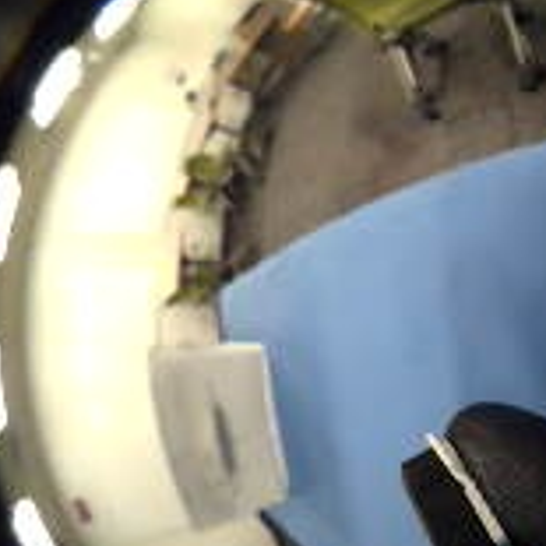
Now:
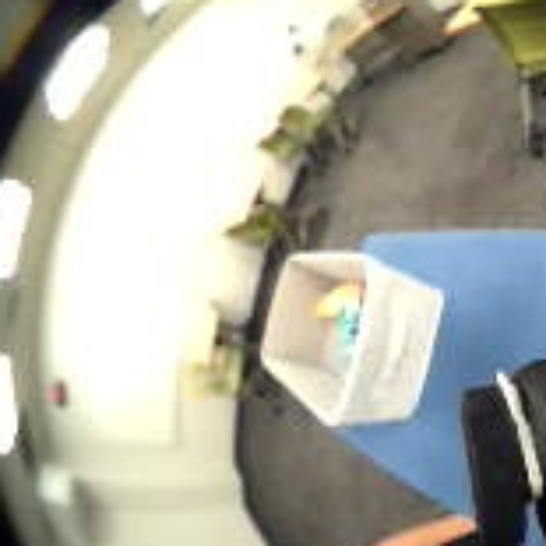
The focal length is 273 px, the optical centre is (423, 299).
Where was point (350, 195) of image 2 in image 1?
[272, 223]
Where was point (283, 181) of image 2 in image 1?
[211, 231]
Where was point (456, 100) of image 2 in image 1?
[344, 91]
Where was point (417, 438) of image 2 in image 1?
[301, 518]
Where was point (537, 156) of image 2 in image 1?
[433, 120]
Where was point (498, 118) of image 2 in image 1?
[385, 93]
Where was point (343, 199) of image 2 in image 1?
[266, 229]
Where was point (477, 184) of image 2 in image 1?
[380, 173]
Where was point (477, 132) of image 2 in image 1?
[369, 117]
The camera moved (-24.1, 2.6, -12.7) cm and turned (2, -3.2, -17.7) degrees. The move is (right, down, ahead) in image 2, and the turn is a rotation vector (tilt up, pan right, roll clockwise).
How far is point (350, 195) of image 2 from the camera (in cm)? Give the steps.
Same point in image 1: (272, 223)
Lens distortion: too large to triangulate
Depth by eye ~ 210.5 cm
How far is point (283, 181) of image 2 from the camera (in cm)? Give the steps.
Same point in image 1: (211, 231)
Lens distortion: too large to triangulate
Depth by eye ~ 260.7 cm
